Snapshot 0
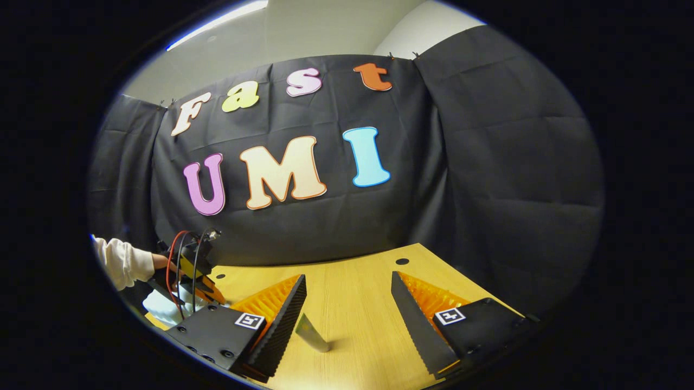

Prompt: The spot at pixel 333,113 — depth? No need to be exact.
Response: 72cm, roughly.

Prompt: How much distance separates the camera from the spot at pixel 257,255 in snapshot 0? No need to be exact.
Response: Roughly 73cm.

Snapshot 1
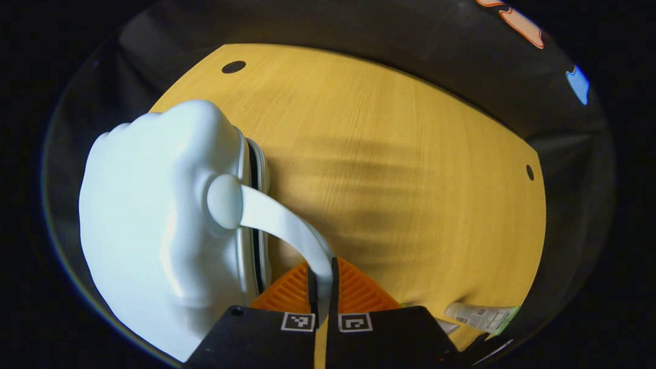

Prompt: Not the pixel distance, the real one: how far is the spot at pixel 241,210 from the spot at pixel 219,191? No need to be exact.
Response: Around 2cm.

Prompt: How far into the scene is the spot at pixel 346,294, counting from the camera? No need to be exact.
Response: The camera is 9cm from the spot at pixel 346,294.

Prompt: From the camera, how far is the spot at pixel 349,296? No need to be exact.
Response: 9cm from the camera.

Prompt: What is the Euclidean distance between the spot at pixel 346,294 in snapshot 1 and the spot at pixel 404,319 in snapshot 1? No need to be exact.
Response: My estimate is 4cm.

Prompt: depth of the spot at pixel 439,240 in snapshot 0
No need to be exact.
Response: Estimated at 80cm.

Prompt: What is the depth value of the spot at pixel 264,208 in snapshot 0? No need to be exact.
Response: 70cm or so.

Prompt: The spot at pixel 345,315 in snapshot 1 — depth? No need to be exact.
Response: Roughly 7cm from the viewpoint.

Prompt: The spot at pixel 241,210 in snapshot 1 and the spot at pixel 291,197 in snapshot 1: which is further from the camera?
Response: The spot at pixel 291,197 in snapshot 1.

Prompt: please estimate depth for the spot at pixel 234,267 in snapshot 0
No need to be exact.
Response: Its depth is about 74cm.

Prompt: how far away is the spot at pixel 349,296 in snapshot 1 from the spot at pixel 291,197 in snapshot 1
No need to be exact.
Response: The distance is about 14cm.

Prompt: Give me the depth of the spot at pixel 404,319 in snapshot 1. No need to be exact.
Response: 6cm.

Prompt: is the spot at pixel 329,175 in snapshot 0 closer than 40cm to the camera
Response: No.

